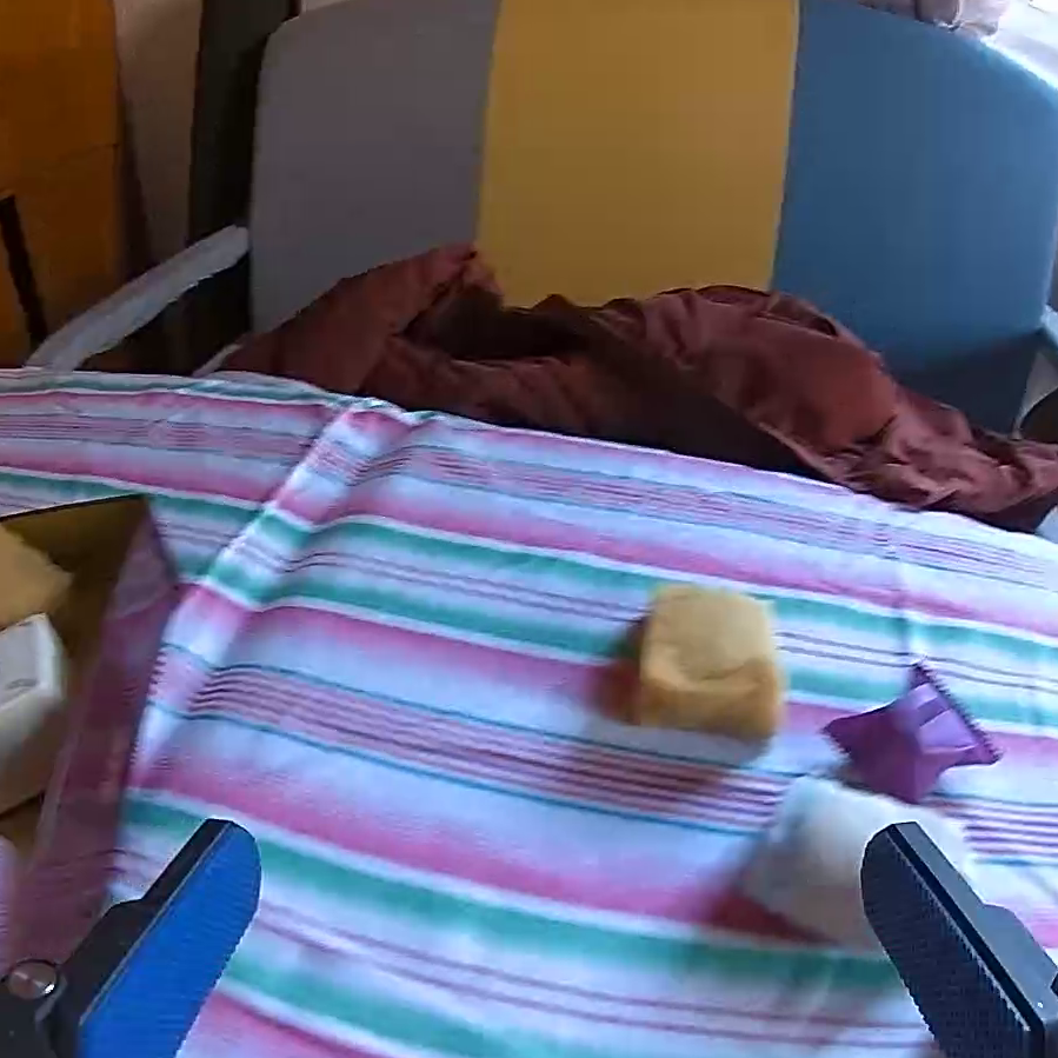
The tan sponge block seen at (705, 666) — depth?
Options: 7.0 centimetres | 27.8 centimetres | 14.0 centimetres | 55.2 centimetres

27.8 centimetres

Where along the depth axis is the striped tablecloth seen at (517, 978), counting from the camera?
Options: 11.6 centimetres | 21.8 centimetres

21.8 centimetres

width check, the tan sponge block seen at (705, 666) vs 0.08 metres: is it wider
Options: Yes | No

No

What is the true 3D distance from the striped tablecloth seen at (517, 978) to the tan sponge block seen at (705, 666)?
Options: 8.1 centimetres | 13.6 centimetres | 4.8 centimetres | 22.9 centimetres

13.6 centimetres

